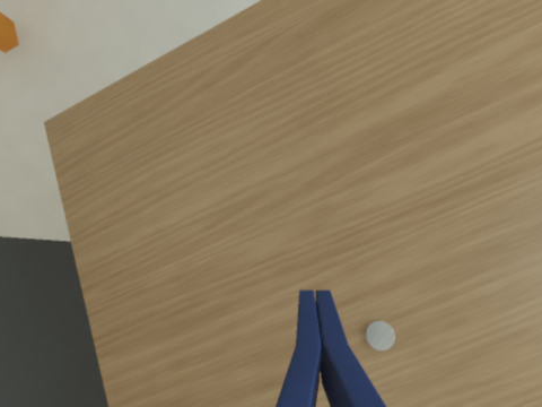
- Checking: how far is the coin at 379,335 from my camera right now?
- 20.5 centimetres.
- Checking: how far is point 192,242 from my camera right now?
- 25.5 centimetres.
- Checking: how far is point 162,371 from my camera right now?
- 24.0 centimetres.
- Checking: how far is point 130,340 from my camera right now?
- 25.2 centimetres.
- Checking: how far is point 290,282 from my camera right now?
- 22.9 centimetres.
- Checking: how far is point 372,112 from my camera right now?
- 23.8 centimetres.
